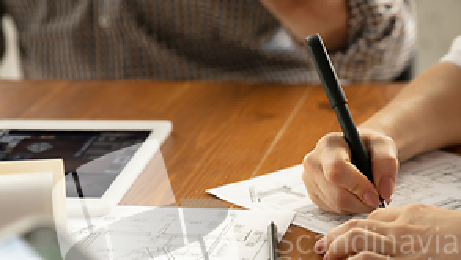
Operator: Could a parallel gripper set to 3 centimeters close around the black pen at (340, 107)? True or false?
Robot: True
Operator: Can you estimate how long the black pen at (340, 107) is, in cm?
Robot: 13.6
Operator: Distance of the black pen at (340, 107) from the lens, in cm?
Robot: 77.2
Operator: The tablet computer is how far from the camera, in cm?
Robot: 87.1
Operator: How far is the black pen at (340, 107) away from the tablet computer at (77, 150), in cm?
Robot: 23.4
